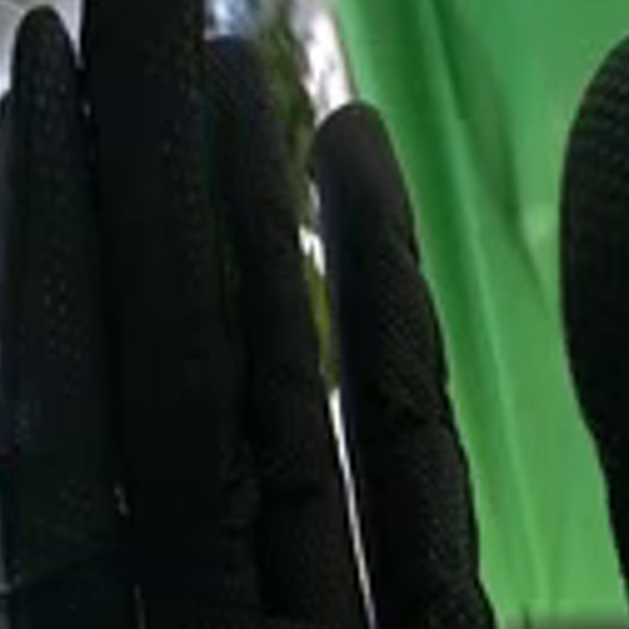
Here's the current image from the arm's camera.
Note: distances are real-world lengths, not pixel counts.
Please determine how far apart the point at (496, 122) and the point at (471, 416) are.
Somewhere around 0.38m.
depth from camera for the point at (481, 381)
Maybe 1.35m.
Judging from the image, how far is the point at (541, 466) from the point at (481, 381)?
That's roughly 0.17m.
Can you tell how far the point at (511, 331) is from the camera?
About 1.32m.
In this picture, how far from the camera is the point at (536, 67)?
Somewhere near 1.24m.
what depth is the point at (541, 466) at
Roughly 1.33m.
